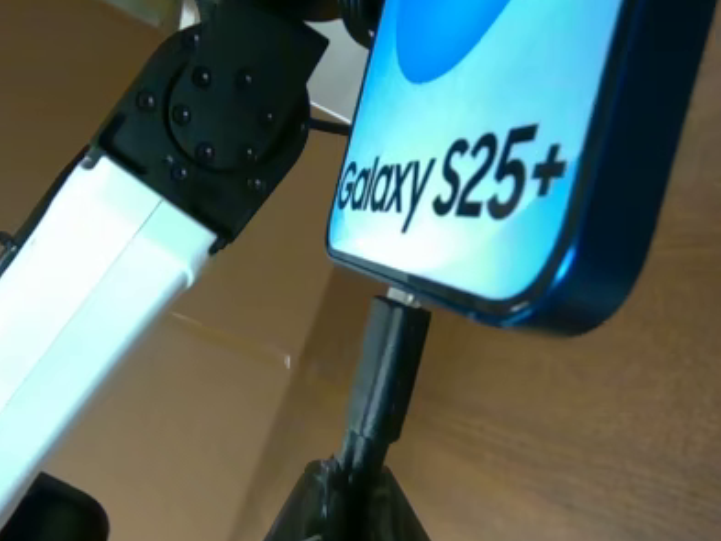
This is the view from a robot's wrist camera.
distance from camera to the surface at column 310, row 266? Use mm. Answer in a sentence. Seen from the camera, the surface at column 310, row 266 lies at a depth of 1013 millimetres.
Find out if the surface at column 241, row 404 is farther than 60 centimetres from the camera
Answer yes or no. yes
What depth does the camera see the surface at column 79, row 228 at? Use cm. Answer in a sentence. In this image, the depth of the surface at column 79, row 228 is roughly 20.9 centimetres.
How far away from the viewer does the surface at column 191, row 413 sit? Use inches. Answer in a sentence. The depth of the surface at column 191, row 413 is 37.5 inches.
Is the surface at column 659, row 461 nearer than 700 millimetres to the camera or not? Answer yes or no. yes
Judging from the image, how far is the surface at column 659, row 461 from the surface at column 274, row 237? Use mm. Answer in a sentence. Taking depth into account, the surface at column 659, row 461 and the surface at column 274, row 237 are 757 millimetres apart.
